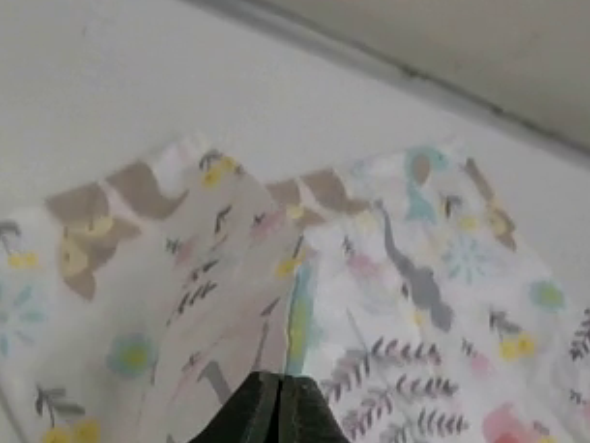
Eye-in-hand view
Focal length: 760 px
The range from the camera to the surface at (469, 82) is 0.634 m.
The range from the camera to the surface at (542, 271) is 0.543 m.
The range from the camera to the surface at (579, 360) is 0.509 m.
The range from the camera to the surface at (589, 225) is 0.599 m.
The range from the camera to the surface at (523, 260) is 0.542 m.
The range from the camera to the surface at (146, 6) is 0.533 m.
